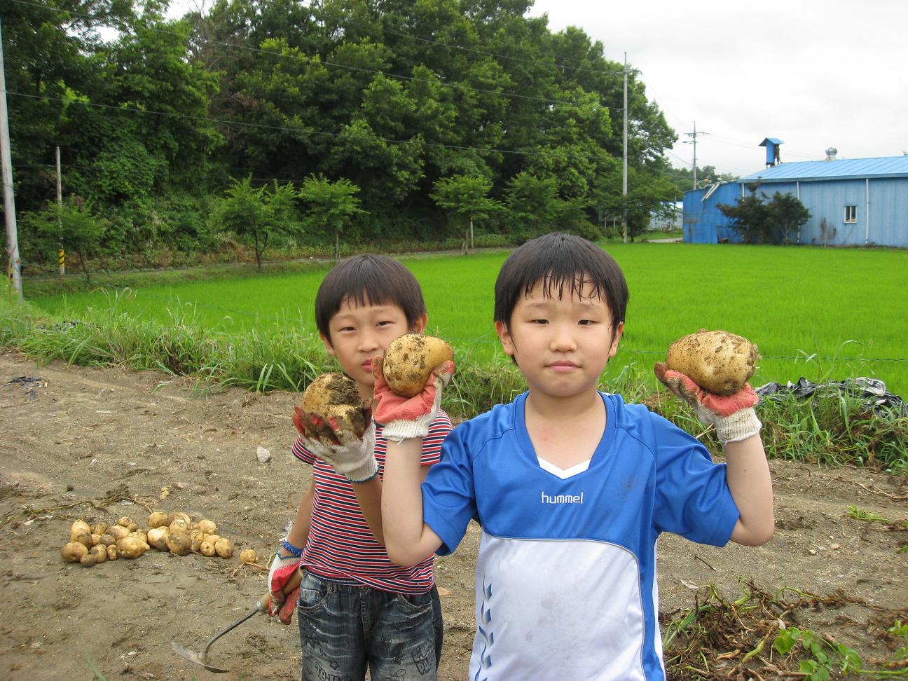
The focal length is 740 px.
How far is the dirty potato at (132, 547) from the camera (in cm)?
314.1
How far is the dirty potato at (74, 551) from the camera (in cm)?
307.3
